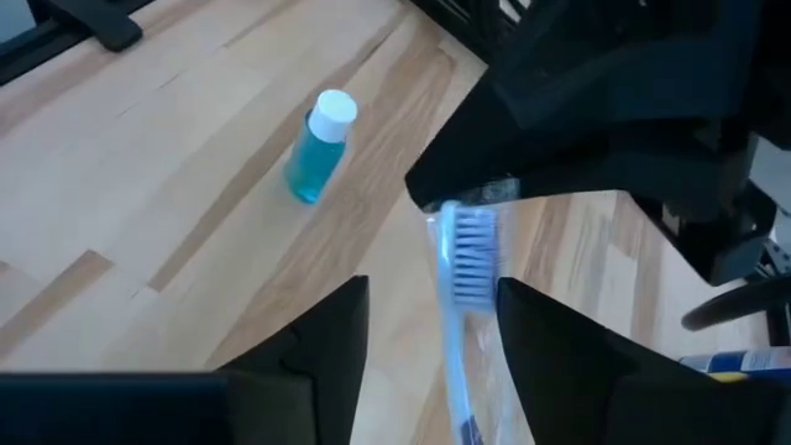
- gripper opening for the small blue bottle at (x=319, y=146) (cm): 2.7
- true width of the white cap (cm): 2.2
